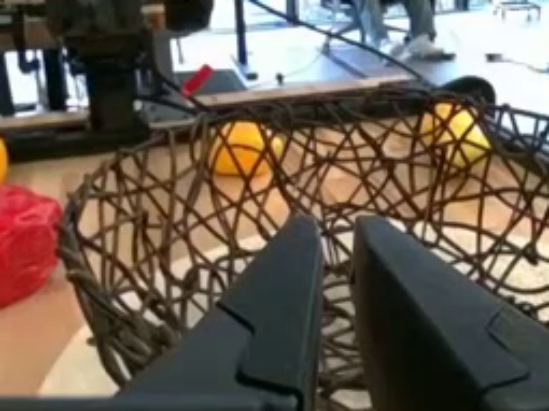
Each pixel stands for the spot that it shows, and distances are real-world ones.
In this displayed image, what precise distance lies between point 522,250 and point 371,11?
431.7 cm

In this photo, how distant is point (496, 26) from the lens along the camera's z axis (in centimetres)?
472.1

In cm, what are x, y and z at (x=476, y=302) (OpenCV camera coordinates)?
(2.2, 1.1, 7.9)

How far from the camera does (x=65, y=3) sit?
535 mm

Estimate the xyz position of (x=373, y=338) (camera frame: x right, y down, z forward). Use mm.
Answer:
(14, 18, 99)

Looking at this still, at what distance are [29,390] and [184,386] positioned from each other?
14.16 inches

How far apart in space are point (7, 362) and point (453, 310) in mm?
384

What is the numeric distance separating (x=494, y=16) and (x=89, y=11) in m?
4.652

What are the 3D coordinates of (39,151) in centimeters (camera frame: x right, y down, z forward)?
(-23.9, -5.5, 71.9)

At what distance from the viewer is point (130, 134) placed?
2.416ft

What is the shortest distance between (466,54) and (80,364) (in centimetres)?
461.9

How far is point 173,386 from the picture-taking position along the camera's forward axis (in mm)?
63

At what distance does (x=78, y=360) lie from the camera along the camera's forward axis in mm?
405

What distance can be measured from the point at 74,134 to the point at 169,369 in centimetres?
69.5

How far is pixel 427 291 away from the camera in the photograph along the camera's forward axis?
82 mm

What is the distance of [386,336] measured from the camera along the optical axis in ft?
0.305

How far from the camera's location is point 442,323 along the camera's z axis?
76mm

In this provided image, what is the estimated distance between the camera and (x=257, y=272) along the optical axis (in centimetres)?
8.7

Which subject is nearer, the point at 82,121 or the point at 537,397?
the point at 537,397
